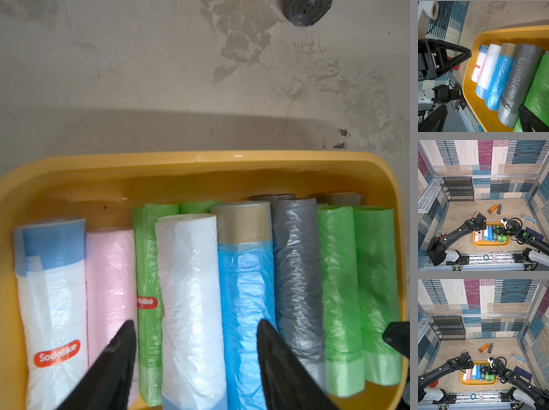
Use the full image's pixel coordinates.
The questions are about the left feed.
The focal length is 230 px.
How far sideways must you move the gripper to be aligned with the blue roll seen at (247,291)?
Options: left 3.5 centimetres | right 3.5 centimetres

right 3.5 centimetres

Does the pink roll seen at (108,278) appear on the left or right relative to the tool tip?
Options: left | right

left

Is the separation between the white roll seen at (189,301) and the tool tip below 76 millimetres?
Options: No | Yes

Yes

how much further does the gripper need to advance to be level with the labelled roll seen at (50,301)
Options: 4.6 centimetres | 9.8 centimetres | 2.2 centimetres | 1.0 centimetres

4.6 centimetres

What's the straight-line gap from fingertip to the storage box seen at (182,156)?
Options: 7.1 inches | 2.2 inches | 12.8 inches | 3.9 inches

3.9 inches

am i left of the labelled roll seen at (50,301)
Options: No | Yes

No

